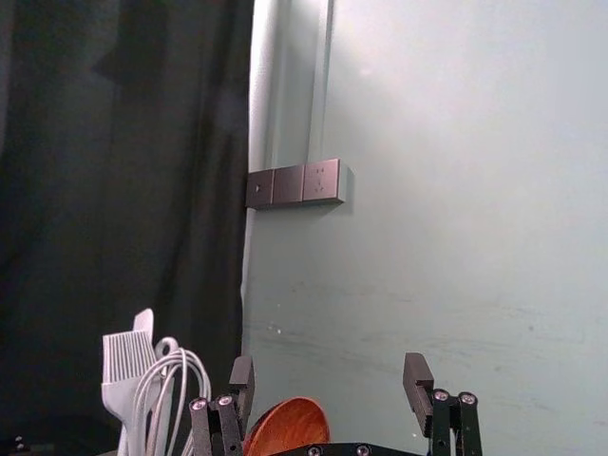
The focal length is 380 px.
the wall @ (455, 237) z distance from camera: 65.9 cm
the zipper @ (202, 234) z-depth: zipper not found
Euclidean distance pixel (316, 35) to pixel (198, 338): 77.6 cm
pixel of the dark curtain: (114, 190)
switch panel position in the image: (295, 183)
